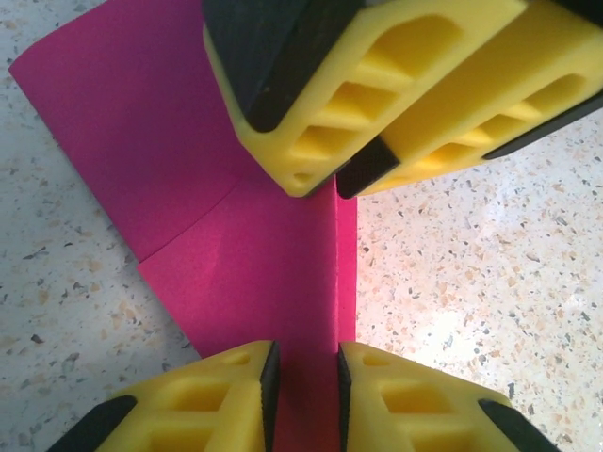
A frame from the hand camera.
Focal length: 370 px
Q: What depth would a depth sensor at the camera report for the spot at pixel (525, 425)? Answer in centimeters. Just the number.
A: 5.6
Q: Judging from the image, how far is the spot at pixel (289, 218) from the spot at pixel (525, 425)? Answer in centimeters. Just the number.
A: 7.6
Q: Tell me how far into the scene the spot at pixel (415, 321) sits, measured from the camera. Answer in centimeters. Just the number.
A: 13.2
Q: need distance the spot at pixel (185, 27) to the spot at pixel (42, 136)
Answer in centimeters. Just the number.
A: 6.8
